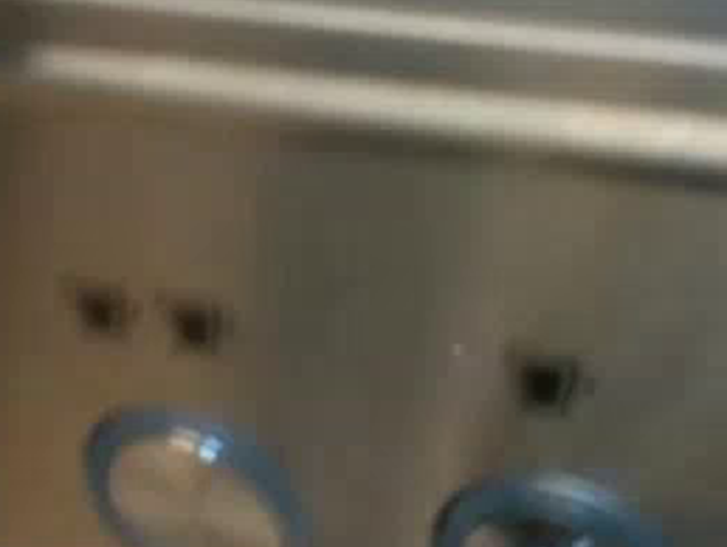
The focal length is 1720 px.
Tell me: the spot at 638,83 or the spot at 325,435, which is nearer the camera? spot at 638,83
Is the ringed round button at 550,534 in excess of 20 centimeters from the lens? Answer yes or no. No
From this vantage point, how far off is the spot at 584,300 (cm)? 10.9
Tell me the distance between the camera and the spot at 305,150. Give it in cm. 11.1
